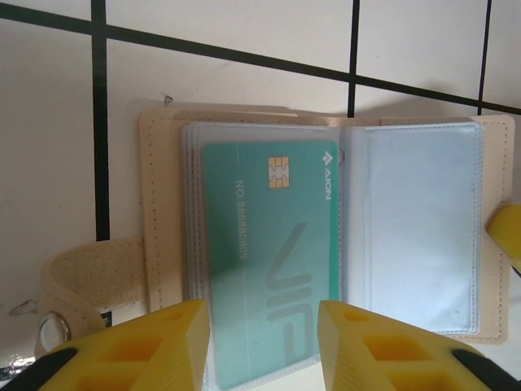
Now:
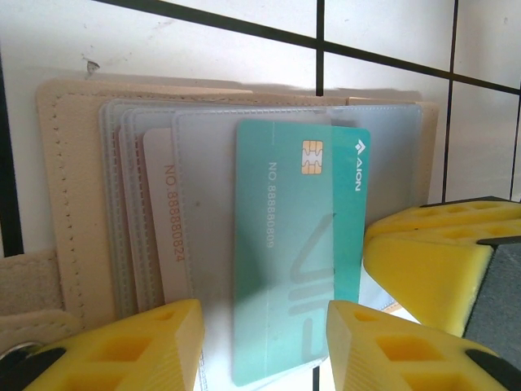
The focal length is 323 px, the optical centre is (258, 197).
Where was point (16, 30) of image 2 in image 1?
[118, 74]
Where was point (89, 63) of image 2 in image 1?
[166, 97]
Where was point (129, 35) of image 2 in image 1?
[197, 75]
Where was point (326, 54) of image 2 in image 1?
[357, 86]
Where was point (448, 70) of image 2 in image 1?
[476, 98]
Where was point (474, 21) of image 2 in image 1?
[505, 52]
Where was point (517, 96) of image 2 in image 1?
out of view
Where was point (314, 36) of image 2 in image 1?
[347, 71]
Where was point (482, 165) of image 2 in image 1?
[512, 189]
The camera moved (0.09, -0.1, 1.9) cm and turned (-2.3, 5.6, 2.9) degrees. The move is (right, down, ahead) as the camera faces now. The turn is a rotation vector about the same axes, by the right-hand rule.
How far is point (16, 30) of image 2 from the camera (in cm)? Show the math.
Match in image 1: (118, 74)
Lens distortion: small
With the camera's turn undone = (118, 74) rotated by (2.3, -5.6, -2.9) degrees = (69, 61)
Disparity in x = 69 − 16 = 53 px
Pixels from centre = 69 − 258 = -189 px
Depth = (focal length × move right − pixels from centre × move ahead) ÷ disparity = (323 × 0.09 − (-189) × 1.9) ÷ 53 = (29.07 − (-359.1)) ÷ 53 = 388.17 ÷ 53 = 7.3 cm
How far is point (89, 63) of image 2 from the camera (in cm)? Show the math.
Match in image 1: (166, 97)
Lens distortion: small
With the camera's turn undone = (166, 97) rotated by (2.3, -5.6, -2.9) degrees = (124, 85)
Disparity in x = 124 − 89 = 35 px
Pixels from centre = 124 − 258 = -134 px
Depth = (focal length × move right − pixels from centre × move ahead) ÷ disparity = (323 × 0.09 − (-134) × 1.9) ÷ 35 = (29.07 − (-254.6)) ÷ 35 = 283.67 ÷ 35 = 8.1 cm
